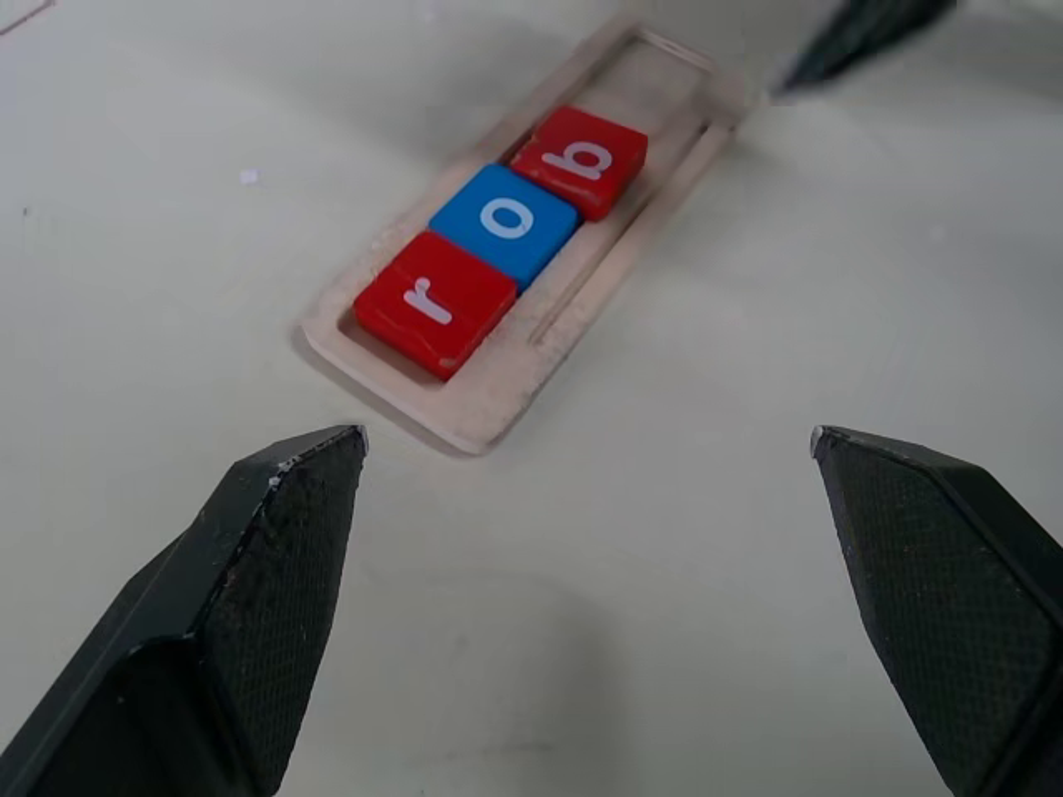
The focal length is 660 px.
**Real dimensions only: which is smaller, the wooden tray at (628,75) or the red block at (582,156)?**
red block

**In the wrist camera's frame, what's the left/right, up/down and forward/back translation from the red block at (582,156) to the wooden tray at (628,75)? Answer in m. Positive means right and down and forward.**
[+0.019, -0.041, +0.033]

